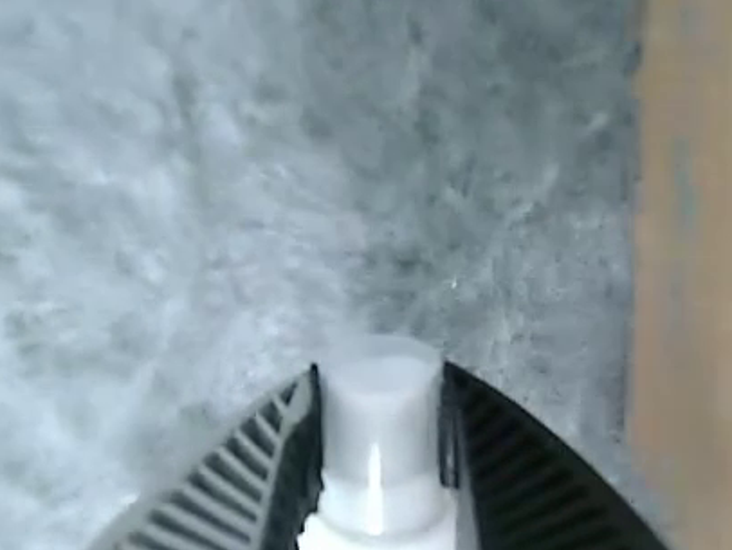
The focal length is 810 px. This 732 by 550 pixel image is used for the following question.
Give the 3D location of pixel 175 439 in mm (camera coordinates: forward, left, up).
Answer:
(177, 41, -35)

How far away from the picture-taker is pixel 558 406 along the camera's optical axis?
0.170 metres

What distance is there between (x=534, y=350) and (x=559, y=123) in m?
0.047

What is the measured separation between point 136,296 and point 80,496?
52 mm

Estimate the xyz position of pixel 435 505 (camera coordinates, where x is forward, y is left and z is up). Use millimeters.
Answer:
(135, -12, -39)

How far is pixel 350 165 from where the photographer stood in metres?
0.155

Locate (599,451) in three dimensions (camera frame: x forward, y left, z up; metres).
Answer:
(0.173, -0.051, -0.039)

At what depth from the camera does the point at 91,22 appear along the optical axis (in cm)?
14.9

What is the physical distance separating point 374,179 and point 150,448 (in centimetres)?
7.7

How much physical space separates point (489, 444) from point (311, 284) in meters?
0.061

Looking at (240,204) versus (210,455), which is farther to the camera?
(240,204)

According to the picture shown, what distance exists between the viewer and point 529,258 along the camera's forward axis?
159 millimetres

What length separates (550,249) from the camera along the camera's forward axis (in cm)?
15.8

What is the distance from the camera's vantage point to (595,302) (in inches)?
6.35

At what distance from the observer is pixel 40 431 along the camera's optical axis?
0.180 meters

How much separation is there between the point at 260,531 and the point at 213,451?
0.018 m

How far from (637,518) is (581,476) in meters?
0.010

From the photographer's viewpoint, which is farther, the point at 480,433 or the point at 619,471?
the point at 619,471

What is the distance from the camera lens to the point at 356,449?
0.129 meters

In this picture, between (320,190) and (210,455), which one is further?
(320,190)

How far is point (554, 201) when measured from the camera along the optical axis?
155 millimetres
